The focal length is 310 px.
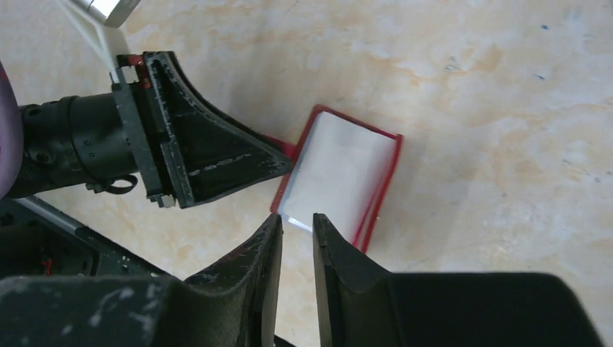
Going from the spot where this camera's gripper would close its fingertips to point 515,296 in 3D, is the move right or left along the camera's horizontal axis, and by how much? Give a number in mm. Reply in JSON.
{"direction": "right", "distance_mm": 26}

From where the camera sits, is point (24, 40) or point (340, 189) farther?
point (24, 40)

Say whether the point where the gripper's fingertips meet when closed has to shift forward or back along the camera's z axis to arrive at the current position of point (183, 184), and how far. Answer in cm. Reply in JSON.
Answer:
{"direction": "forward", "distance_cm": 5.4}

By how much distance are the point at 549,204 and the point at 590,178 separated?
0.029 metres

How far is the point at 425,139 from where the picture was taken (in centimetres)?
24.0

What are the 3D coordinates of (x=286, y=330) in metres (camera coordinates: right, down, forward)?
(-0.018, 0.141, 0.284)

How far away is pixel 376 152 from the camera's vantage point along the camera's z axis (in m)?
0.252

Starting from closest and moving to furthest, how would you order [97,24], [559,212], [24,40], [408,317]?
[408,317]
[97,24]
[559,212]
[24,40]

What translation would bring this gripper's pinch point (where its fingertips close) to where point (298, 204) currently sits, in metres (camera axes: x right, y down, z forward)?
(-0.003, 0.004, 0.119)

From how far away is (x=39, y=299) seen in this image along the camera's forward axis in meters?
0.032

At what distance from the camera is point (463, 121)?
0.232m

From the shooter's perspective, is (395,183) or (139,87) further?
(395,183)

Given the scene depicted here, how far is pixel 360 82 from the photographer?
25.6 cm

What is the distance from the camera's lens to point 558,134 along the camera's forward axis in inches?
8.33

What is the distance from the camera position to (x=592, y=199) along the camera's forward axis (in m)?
0.206

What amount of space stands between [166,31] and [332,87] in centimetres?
19.2

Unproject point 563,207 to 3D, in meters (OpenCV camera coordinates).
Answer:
(0.176, 0.022, 0.212)

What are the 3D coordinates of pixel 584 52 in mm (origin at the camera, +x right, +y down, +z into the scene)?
(185, -82, 206)

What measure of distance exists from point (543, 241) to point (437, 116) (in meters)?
0.114

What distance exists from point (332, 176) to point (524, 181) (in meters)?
0.139

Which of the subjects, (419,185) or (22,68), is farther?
(22,68)

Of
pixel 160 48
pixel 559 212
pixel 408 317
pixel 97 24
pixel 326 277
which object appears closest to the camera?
pixel 408 317

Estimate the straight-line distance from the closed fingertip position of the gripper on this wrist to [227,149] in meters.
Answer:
0.095

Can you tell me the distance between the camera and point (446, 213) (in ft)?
0.776

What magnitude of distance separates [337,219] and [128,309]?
231 mm

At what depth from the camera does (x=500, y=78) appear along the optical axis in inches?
8.77

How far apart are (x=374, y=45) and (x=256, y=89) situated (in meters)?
0.110
